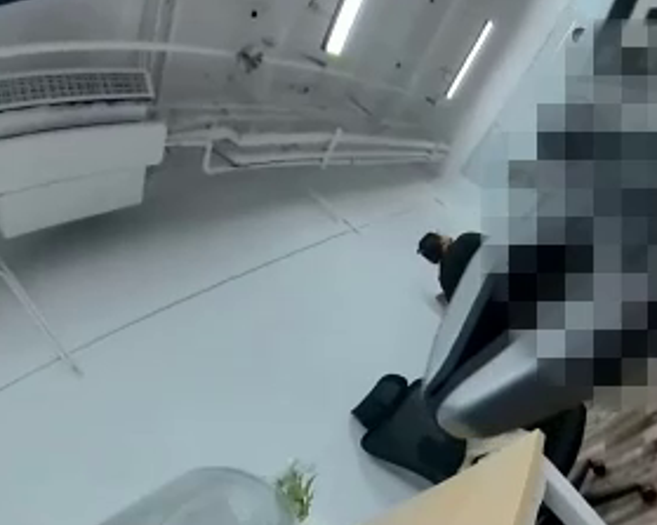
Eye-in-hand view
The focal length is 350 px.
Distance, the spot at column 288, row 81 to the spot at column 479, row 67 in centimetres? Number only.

310

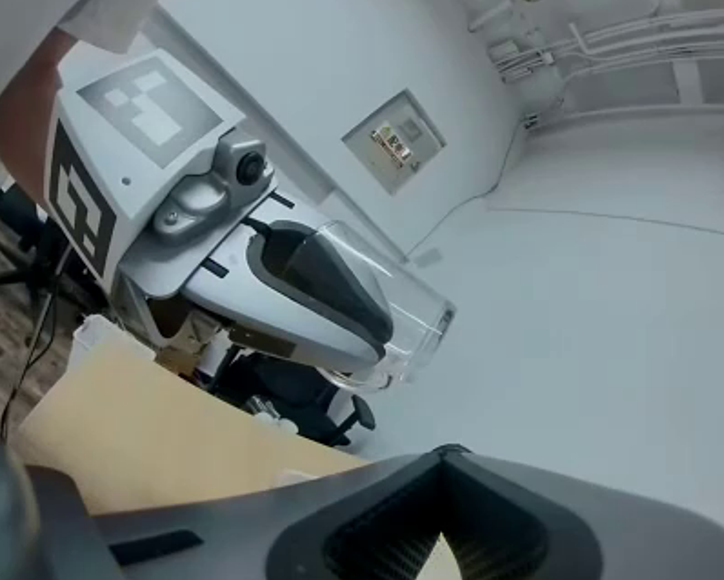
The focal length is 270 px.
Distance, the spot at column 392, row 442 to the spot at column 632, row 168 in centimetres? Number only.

178

